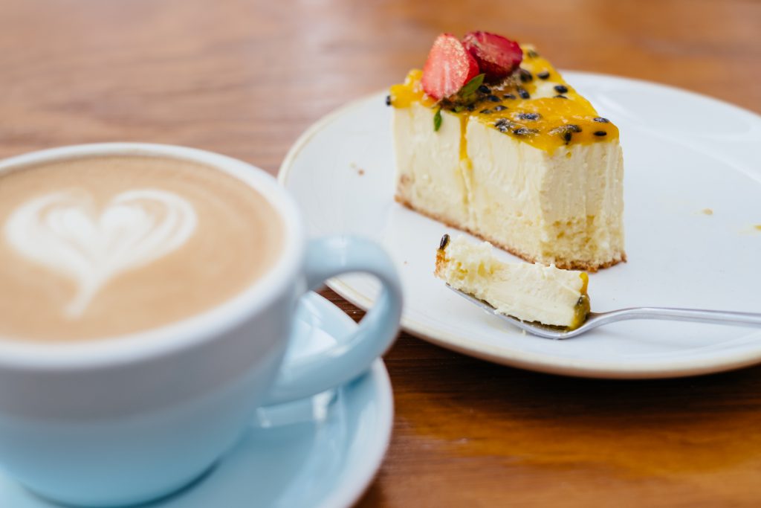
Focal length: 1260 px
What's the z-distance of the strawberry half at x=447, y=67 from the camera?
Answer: ~46.7 cm.
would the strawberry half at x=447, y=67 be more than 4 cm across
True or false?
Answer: False.
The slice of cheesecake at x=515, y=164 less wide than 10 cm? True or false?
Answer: True.
